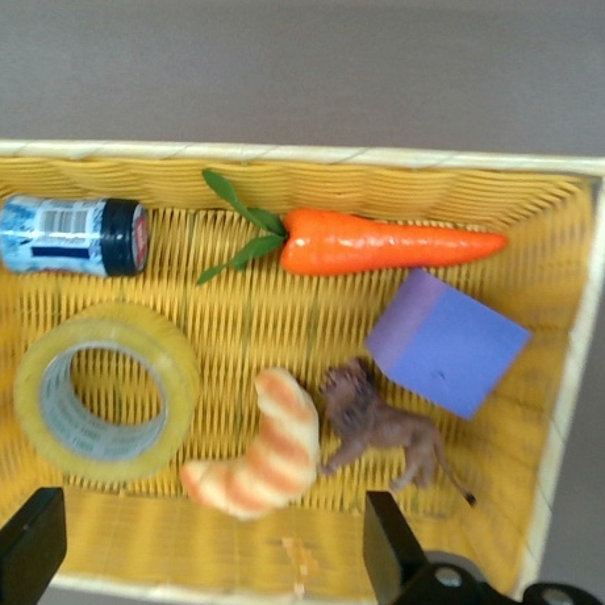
What translation, sideways and vertical only, points the jaws at the yellow basket at (250, 150) (cm)? -> 1.0 centimeters right; 13.3 centimeters up.
How far forward along the gripper's pointing direction does the yellow basket at (250, 150) sit relative to the gripper's fingertips (cm)? -> 11.0 centimeters.
